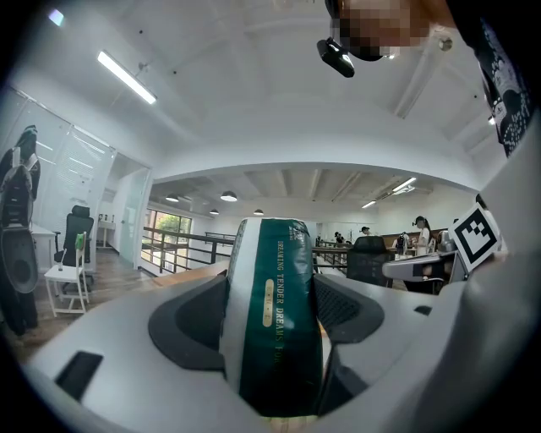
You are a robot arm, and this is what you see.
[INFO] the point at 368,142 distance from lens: 155.5 cm
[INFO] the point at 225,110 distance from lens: 232.0 cm
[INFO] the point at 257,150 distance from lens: 188.4 cm
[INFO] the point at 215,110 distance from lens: 240.5 cm
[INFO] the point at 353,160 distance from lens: 155.6 cm
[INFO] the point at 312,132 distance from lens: 176.6 cm
